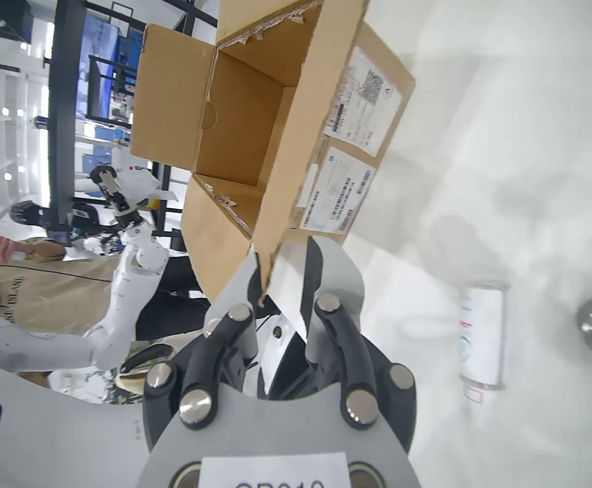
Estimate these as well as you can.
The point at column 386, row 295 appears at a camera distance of 11.7 inches.
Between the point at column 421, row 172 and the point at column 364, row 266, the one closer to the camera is the point at column 421, row 172.
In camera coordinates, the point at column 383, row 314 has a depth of 11.8 inches.
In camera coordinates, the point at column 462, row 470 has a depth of 8.5 inches.
